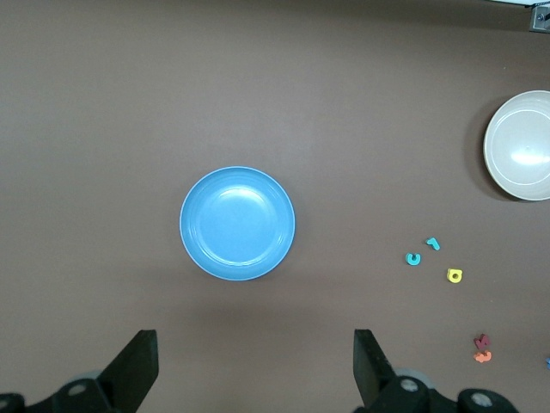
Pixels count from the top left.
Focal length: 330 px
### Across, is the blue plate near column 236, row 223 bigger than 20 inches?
no

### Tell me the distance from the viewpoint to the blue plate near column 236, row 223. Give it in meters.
It's about 0.592 meters away.

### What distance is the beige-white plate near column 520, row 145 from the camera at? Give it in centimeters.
It's about 61.8 centimeters away.

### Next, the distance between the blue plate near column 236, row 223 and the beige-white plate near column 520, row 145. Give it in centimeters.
Close to 54.7 centimeters.

